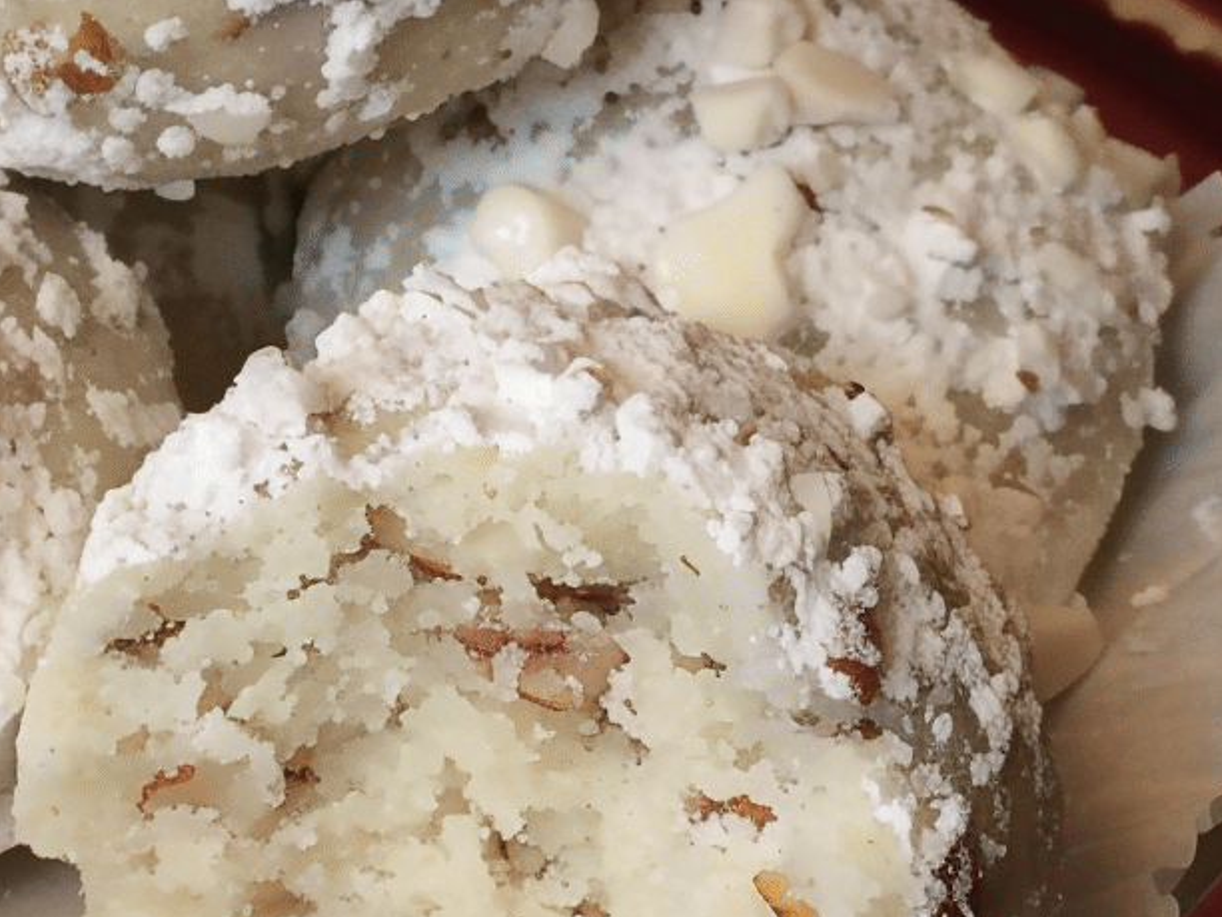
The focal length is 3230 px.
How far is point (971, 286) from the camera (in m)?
0.130
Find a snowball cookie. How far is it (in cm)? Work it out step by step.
Pixel: (548, 726)
Endpoints: (74, 588), (1039, 866)
Apparent size = √((1039 − 74)² + (866 − 588)²) = 1004 px
Physical size ≈ 3.6 cm
Distance from the camera = focal length × physical size / apparent size = 3230 × 3.6 / 1004 = 11.6 cm
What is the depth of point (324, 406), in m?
0.115
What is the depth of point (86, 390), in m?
0.127
